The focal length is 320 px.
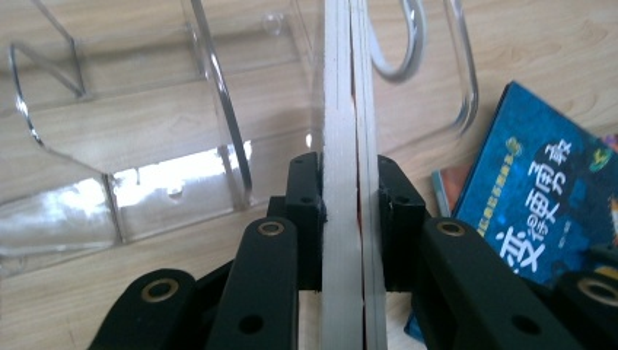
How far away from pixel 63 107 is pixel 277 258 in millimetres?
224

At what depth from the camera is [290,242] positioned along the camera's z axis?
6.9 centimetres

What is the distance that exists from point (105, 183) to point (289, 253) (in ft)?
0.64

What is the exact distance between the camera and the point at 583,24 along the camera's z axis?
326mm

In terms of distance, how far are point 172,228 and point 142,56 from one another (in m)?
0.12

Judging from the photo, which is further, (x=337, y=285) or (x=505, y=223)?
(x=505, y=223)

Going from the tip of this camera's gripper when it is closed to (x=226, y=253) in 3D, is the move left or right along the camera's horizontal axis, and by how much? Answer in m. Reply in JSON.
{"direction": "left", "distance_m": 0.067}

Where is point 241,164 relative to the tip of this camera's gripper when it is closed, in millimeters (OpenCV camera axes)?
(-58, -10, 114)

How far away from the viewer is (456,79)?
0.28 m

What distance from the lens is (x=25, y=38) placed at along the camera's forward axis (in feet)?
0.69

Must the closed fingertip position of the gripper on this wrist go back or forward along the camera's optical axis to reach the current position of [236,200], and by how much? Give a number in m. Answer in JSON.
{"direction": "forward", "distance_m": 0.113}

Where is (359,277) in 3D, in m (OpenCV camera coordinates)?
(0.013, 0.027, 0.082)

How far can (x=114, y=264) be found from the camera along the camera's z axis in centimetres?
20.3

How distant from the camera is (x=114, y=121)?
215 millimetres

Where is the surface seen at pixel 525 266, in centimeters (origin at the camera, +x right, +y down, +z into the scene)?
(16.2, 6.8, 23.5)

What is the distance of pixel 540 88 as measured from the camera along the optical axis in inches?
11.85

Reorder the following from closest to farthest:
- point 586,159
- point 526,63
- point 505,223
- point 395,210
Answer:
point 395,210
point 505,223
point 586,159
point 526,63

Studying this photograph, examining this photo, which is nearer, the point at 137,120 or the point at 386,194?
the point at 386,194

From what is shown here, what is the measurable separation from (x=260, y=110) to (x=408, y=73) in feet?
0.43

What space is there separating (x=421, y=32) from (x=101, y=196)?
0.21 m

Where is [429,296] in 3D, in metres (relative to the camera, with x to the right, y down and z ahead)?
(0.028, 0.029, 0.074)

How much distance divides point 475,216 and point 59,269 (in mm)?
283

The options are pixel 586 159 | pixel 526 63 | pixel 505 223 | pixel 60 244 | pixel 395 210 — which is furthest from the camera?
pixel 526 63

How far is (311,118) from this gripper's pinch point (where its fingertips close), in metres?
0.14

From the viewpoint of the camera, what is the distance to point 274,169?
0.768 ft

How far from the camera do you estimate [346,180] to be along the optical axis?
3.58 inches

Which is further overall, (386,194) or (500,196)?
(500,196)
